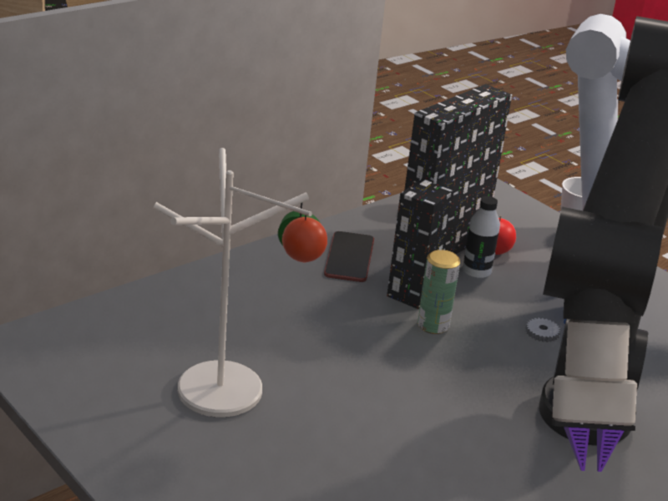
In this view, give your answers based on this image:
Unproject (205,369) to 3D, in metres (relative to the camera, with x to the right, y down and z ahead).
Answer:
(-0.193, 0.179, 1.716)

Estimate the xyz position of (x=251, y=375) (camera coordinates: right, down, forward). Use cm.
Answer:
(-12.3, 18.7, 171.3)

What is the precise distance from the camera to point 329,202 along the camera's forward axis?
2701 millimetres

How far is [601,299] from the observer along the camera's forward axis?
1.288 m

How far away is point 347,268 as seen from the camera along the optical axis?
201.1 centimetres

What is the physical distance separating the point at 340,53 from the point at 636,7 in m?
2.845

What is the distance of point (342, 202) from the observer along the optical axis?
2732 mm

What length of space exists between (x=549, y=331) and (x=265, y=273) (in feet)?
1.628

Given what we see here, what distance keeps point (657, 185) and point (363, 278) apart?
74.0 cm

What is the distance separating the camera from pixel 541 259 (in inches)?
83.20

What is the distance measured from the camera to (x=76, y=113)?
212.9 centimetres

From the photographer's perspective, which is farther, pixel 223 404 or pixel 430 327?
pixel 430 327

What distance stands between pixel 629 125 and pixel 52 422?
2.879 ft

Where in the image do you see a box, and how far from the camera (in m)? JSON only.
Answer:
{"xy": [460, 152], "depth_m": 1.962}

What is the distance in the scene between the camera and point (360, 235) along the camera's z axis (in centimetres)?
211.3

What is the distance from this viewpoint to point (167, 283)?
1935mm

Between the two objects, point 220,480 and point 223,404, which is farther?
point 223,404

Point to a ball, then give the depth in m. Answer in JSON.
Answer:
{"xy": [305, 240], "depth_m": 1.407}
